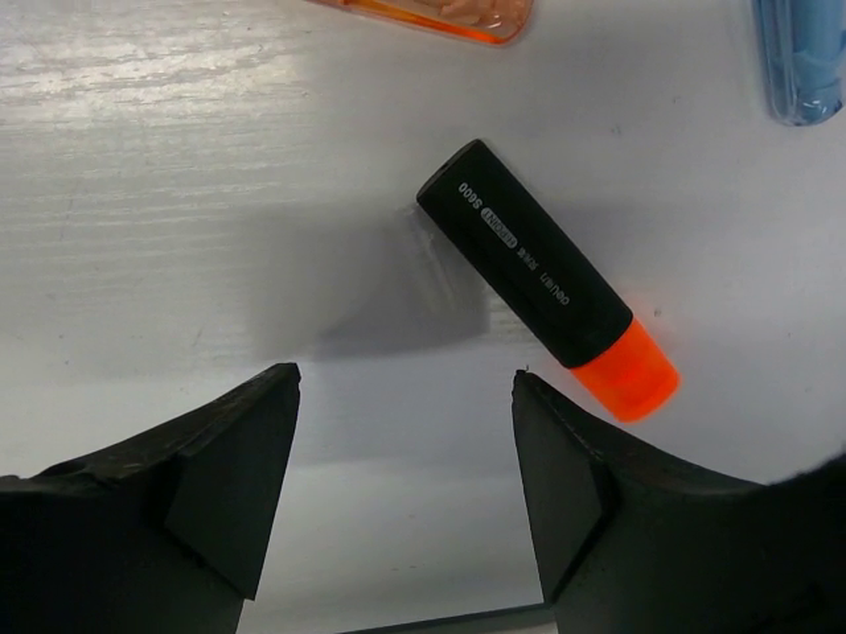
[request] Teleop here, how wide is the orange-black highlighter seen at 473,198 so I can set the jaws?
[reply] Roughly 2.6 cm.
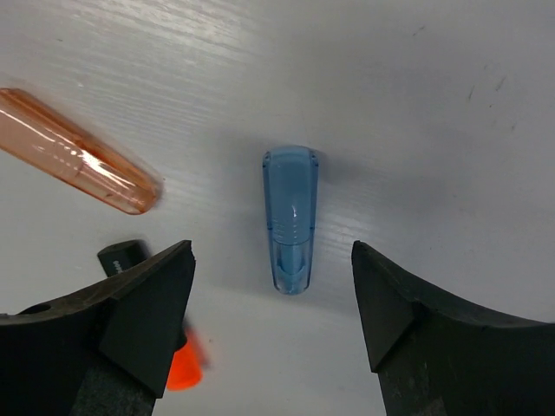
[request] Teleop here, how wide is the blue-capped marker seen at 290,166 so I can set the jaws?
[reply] Roughly 2.5 cm.
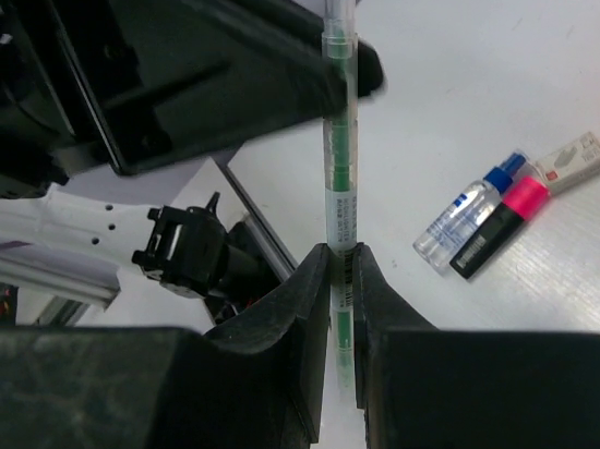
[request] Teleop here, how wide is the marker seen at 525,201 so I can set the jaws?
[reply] Roughly 2.5 cm.
